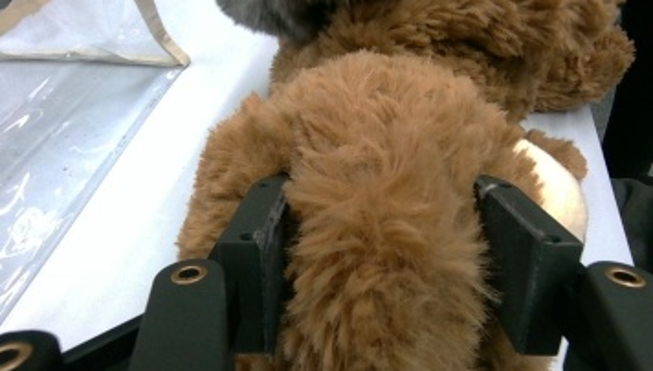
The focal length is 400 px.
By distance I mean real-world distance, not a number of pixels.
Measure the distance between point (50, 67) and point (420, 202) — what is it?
37.0 centimetres

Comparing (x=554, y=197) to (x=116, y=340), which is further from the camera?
(x=554, y=197)

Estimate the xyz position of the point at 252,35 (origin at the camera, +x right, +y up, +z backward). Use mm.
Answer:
(-64, 129, -342)

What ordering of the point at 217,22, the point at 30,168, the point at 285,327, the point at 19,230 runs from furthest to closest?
the point at 217,22 > the point at 30,168 > the point at 19,230 > the point at 285,327

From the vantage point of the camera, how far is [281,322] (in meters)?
0.082

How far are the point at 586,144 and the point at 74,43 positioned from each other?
0.388 metres

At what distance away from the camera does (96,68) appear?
0.329m

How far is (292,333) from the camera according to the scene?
0.080 m

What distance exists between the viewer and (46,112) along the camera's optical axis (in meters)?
0.299

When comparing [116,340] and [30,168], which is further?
[30,168]

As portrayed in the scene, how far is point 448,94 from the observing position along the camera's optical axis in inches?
4.37

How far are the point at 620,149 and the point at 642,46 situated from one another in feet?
0.440

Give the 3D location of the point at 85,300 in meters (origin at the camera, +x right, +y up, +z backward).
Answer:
(-0.121, -0.058, -0.205)

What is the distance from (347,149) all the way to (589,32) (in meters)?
0.170

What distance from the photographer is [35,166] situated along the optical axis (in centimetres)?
26.6

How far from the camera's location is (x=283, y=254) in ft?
0.274

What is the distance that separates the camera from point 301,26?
0.607 ft

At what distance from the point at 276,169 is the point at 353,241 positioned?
1.38 inches

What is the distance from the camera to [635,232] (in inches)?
12.33

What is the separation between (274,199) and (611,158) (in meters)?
0.534

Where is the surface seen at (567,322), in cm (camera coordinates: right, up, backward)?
(4.3, -2.5, -6.9)

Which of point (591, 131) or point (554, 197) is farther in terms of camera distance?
point (591, 131)

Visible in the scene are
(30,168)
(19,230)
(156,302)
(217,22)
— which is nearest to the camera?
(156,302)
